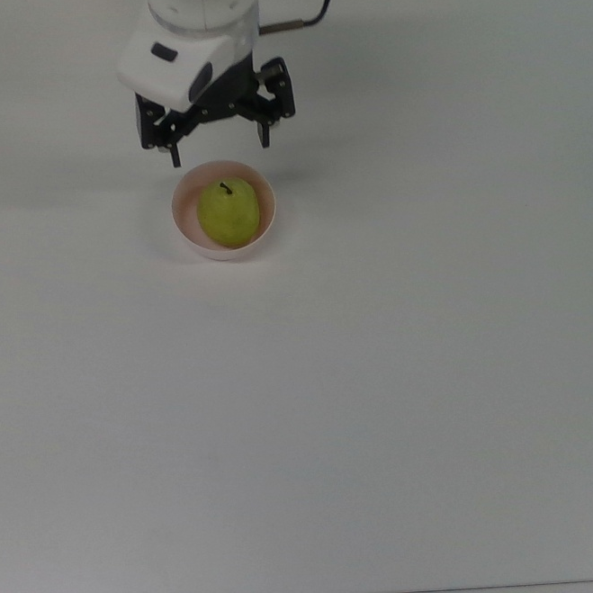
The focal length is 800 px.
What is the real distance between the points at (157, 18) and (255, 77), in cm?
14.1
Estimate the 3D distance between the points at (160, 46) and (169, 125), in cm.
16.3
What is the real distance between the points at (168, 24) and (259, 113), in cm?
16.7
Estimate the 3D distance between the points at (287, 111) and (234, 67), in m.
0.12
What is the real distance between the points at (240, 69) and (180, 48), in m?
0.07
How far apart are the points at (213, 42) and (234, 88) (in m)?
0.08
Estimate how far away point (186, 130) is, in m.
0.75
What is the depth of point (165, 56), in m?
0.61
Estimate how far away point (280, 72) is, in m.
0.73
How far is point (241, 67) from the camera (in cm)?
67.4
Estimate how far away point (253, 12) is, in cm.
62.2
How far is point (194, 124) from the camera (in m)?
0.75
